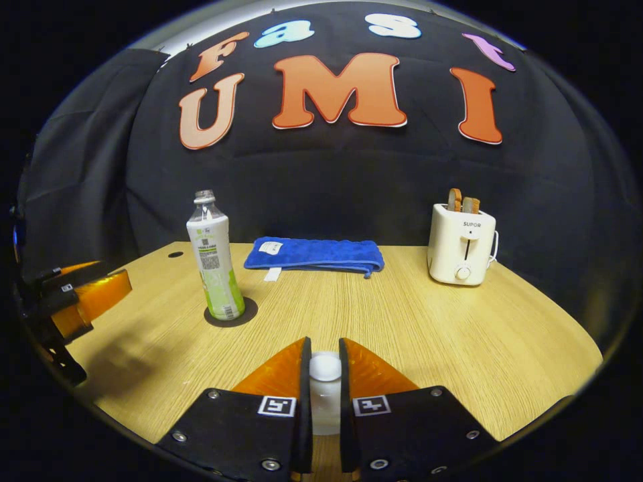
[request] Measure the spot at pixel (429, 219) to the lid located at (325, 366), straight line.
[reply] 58.2cm.
[request] Along the viewing direction, how far away is the lid located at (325, 366)?
[reply] 10.7cm.
[request] The spot at pixel (216, 309) or the spot at pixel (241, 122): which one is nearer the camera?
[reply] The spot at pixel (216, 309).
[request] From where this photo was taken, how far away is the spot at pixel (187, 130)?
[reply] 52.6cm.
[request] Depth reading at the spot at pixel (291, 252)?
[reply] 51.5cm.
[request] How much distance separates the camera from the spot at pixel (429, 219)?
[reply] 57.0cm.
